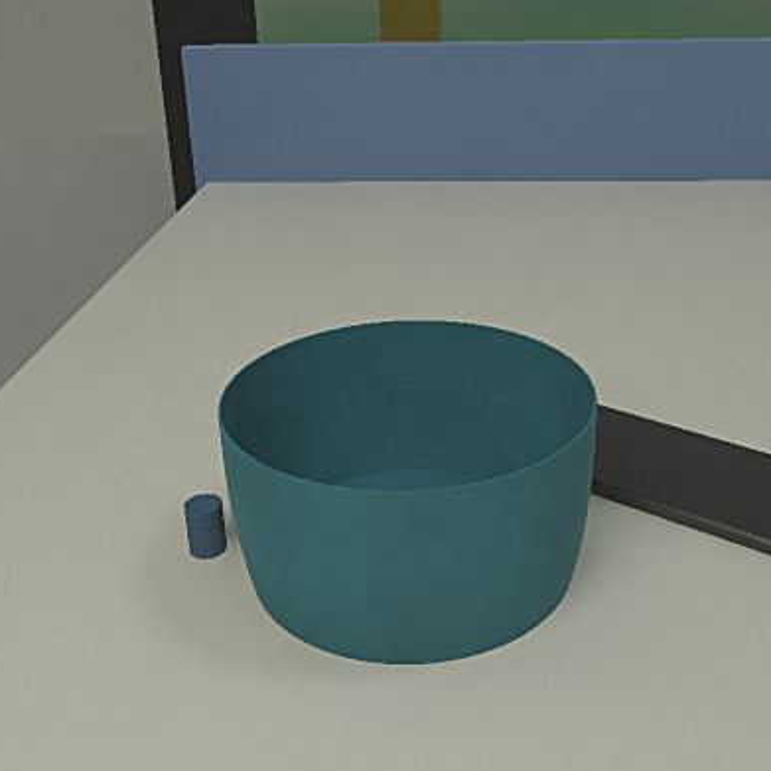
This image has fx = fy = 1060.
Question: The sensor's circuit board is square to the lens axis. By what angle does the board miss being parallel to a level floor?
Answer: 64 degrees

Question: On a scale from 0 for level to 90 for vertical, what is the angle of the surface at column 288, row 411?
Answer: 87 degrees

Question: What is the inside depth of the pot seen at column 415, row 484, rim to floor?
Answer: 7.8 cm

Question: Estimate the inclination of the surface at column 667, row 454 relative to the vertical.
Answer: 90 degrees

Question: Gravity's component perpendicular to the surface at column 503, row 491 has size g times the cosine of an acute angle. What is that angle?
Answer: 90 degrees

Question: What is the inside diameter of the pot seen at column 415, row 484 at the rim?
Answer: 15.4 cm

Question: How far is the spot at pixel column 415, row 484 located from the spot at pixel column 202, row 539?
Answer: 10.9 cm

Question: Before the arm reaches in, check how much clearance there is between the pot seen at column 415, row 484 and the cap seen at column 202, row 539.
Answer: 1.0 cm

